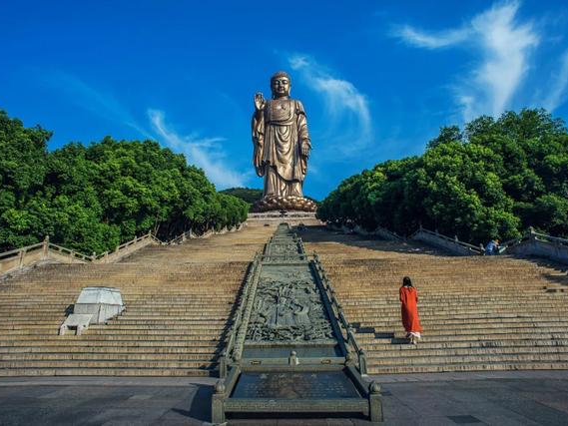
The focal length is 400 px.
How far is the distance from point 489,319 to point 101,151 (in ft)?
97.0

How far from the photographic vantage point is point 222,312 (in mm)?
11371

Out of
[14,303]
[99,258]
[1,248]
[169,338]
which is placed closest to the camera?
[169,338]

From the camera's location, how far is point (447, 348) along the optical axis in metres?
9.02

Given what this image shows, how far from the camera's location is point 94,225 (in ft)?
65.7

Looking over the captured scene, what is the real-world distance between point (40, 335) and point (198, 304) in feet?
13.4

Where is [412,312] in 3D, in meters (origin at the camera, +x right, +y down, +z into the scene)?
(2.86, 2.22, 9.03)

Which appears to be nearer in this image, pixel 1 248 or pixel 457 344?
pixel 457 344

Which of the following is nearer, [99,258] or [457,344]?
[457,344]

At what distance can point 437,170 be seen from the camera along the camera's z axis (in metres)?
23.2

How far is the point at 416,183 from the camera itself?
24.4m

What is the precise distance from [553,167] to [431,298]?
1317 centimetres

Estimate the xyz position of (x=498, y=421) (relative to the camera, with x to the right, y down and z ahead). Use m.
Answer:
(2.74, 2.66, 5.19)

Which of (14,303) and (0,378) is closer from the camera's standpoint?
(0,378)

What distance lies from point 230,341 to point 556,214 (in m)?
18.0

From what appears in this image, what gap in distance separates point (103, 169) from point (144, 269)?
10977mm

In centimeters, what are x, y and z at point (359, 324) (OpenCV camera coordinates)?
(197, 290, 1052)

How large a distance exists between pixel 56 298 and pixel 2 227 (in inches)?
227

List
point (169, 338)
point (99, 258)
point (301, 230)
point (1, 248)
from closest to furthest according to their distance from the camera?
point (169, 338), point (1, 248), point (99, 258), point (301, 230)

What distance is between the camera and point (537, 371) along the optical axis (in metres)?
8.07

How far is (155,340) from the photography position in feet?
32.3

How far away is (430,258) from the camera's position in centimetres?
1738

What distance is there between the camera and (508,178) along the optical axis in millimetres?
21496
